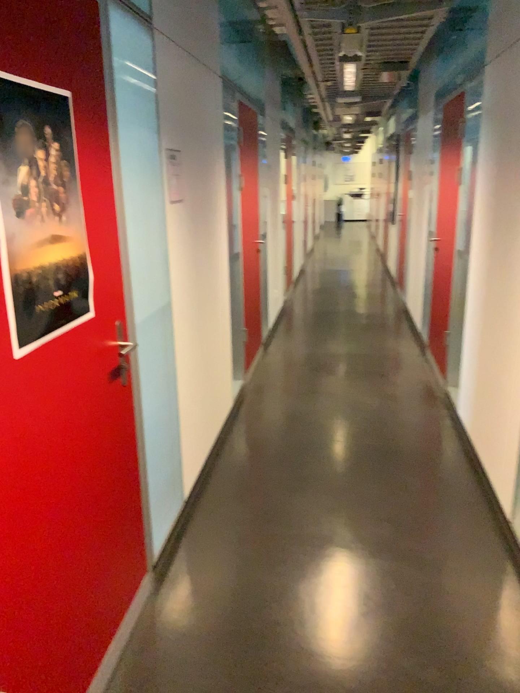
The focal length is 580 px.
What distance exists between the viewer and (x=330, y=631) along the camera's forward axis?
2082mm

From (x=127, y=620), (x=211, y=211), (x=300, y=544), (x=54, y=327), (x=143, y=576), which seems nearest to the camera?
(x=54, y=327)

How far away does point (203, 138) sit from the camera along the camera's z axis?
10.1 feet

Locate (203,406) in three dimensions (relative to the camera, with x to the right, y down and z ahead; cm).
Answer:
(-32, 39, 332)

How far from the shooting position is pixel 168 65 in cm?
232

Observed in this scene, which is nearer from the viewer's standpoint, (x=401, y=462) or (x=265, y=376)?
(x=401, y=462)

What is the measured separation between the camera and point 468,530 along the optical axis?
8.66 ft

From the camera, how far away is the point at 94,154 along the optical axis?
1.69 metres

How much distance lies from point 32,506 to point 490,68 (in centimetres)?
266

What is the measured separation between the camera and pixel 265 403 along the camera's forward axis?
4.21 metres

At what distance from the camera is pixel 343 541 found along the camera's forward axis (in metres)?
2.59

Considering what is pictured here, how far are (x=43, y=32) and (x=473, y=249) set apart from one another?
223 centimetres

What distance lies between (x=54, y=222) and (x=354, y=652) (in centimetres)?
170

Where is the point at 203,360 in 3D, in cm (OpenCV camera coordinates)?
(-32, 12, 331)

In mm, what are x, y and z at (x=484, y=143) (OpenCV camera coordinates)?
(1084, -938, 2766)

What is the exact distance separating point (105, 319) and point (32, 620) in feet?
2.86

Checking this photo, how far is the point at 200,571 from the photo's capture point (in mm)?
2404

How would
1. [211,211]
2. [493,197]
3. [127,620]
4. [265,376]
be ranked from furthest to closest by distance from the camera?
[265,376], [211,211], [493,197], [127,620]

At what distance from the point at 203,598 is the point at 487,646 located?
1.04 metres

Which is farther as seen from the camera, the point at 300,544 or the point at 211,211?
the point at 211,211

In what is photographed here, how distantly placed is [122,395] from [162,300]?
528mm

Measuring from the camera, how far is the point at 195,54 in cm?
296

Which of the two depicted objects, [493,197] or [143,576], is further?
[493,197]
